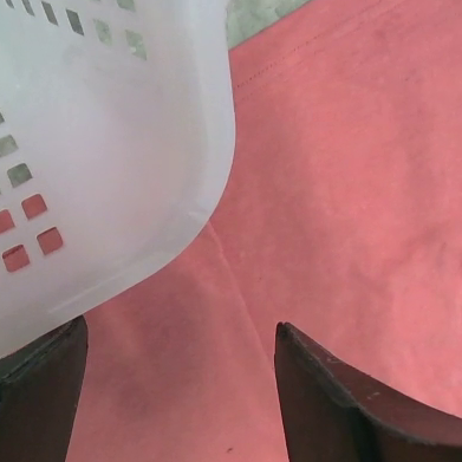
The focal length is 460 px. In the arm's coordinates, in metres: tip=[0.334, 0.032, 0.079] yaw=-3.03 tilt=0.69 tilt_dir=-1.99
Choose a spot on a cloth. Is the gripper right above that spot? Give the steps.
Cloth: pixel (395, 219)
Spot straight below the gripper: (128, 272)
Gap right in the image ≈ 0.148 m
Gap up in the image ≈ 0.017 m
Image right, in the arm's axes = (cos(yaw), sin(yaw)) = (cos(-3.03), sin(-3.03)) = (-0.994, -0.111)
Image up, in the arm's axes = (-sin(yaw), cos(yaw)) = (0.111, -0.994)
Move = gap right × image right + gap up × image up = 0.148 × (-0.994, -0.111) + 0.017 × (0.111, -0.994) = (-0.145, -0.033) m
Target = tip + move = (0.334, 0.032) + (-0.145, -0.033) = (0.189, -0.001) m
Length of the move = √((-0.145)² + (-0.033)²) = 0.149 m
Lined up (within 0.02 m)? 0.149 ≥ 0.02, so no
